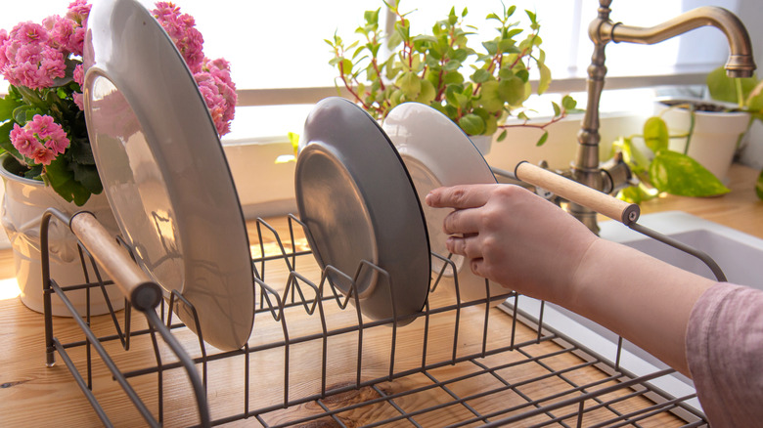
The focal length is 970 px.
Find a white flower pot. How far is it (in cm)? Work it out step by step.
Pixel: (706, 135)
Endpoints: (657, 113), (736, 148)
Apparent size = sqrt((736 - 657)**2 + (148 - 113)**2) = 86 px
Physical size ~ 14.1 cm
Depth = focal length * physical size / apparent size = 970 * 14.1 / 86 = 159.0 cm
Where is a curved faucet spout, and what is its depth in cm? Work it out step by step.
Pixel: (690, 23)
Endpoints: (600, 23), (750, 43)
Apparent size = sqrt((750 - 600)**2 + (43 - 23)**2) = 151 px
Physical size ~ 17.5 cm
Depth = focal length * physical size / apparent size = 970 * 17.5 / 151 = 112.4 cm
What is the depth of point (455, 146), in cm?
90.3
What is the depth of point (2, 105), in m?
1.005
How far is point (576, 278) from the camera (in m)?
0.783
